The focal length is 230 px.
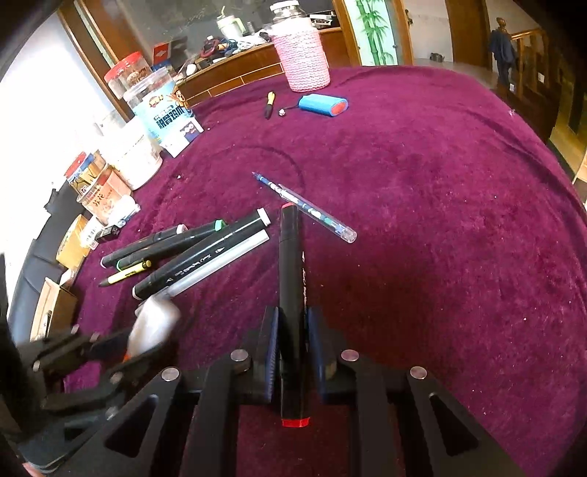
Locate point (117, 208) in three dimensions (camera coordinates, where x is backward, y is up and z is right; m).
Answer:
(-0.278, 0.071, -0.277)

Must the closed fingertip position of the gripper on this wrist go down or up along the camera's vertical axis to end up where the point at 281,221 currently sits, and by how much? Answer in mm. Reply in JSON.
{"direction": "up", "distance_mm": 58}

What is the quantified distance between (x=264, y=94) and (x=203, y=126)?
0.137 m

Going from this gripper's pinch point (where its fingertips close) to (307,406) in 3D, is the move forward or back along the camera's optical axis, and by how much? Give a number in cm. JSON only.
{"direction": "back", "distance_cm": 3.9}

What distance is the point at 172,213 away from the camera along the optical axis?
0.238m

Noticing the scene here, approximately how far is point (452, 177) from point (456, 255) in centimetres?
7.8

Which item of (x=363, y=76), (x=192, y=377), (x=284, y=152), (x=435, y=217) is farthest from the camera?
(x=363, y=76)

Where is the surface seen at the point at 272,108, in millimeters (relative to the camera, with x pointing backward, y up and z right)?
(-312, 233, -30)

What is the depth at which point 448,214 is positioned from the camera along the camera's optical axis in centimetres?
13.3

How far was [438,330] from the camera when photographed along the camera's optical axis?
10.0cm

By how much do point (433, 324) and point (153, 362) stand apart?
0.585ft

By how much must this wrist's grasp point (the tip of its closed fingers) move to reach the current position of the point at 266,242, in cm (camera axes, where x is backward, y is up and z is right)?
(-4.0, 4.4, -1.9)

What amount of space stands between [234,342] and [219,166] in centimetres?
21.3

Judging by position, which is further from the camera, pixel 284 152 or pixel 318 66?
pixel 318 66

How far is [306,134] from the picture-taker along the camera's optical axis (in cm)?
23.9

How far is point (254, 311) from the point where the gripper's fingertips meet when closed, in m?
0.028

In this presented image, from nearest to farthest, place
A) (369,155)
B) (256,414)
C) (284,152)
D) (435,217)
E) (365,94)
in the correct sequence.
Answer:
(256,414) → (435,217) → (369,155) → (284,152) → (365,94)

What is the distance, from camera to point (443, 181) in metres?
0.148

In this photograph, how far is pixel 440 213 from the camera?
0.136 meters

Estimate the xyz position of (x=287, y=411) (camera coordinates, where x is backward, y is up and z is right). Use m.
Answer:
(-0.089, -0.077, -0.001)

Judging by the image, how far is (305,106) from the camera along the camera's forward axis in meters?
0.270

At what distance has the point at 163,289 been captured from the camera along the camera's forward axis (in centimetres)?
16.9

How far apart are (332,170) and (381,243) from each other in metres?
0.089

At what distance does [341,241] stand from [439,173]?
11.1 centimetres

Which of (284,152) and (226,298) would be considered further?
(284,152)

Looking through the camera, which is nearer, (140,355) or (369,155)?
(140,355)

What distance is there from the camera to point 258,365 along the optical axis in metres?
0.073
